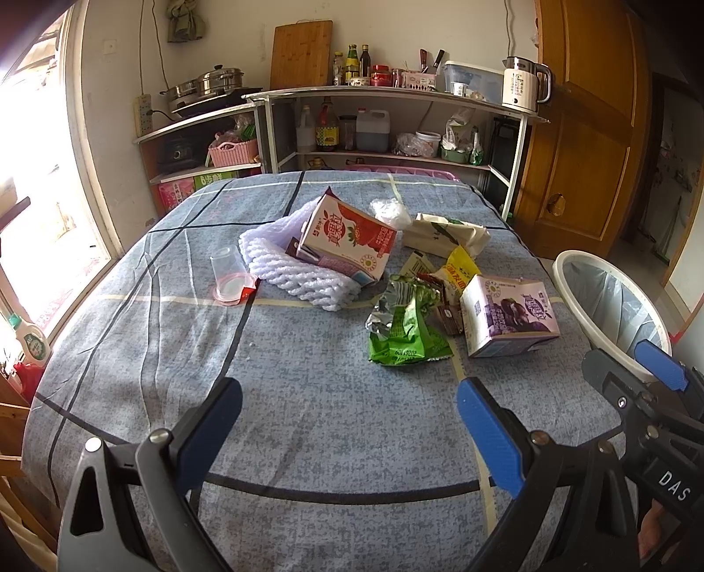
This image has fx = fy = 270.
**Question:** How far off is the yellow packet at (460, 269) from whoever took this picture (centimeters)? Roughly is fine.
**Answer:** Around 22 cm

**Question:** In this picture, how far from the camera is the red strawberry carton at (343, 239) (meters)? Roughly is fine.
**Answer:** Around 0.22 m

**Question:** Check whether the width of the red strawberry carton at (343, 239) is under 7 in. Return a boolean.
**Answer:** True

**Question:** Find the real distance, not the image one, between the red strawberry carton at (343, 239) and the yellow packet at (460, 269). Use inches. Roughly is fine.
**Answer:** Around 4 in

